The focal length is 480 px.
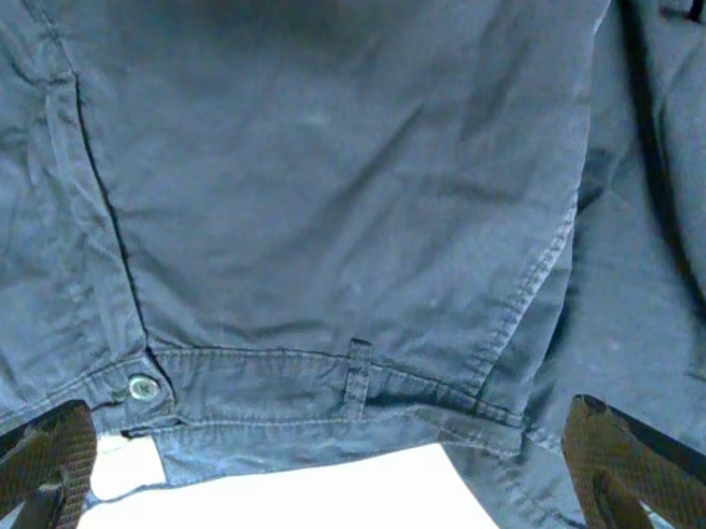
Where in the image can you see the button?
[141,388]

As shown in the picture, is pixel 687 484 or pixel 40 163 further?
pixel 40 163

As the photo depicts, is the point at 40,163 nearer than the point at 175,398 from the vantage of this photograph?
Yes

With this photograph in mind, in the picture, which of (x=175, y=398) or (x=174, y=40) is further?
(x=175, y=398)

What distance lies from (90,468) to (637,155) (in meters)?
0.26

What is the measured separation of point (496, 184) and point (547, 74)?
5.4 centimetres

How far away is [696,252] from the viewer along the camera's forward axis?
0.817 ft

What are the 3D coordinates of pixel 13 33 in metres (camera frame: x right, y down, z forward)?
(-0.143, -0.098, 0.191)

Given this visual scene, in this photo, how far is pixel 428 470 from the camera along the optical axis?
0.929 ft

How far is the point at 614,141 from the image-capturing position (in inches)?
9.51

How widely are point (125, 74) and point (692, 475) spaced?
0.22m

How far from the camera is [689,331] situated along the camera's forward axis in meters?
0.26

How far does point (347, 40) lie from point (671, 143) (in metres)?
0.17

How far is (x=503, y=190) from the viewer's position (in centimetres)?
23.0

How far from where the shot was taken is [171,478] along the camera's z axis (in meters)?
0.26

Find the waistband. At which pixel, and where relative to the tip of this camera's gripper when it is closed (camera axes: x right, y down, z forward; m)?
(359, 390), offset (0.009, 0.030, 0.151)

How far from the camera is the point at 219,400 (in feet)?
0.79

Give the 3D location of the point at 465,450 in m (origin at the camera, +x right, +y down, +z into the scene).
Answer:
(0.063, 0.105, 0.272)

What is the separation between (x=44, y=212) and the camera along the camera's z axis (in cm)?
21.0
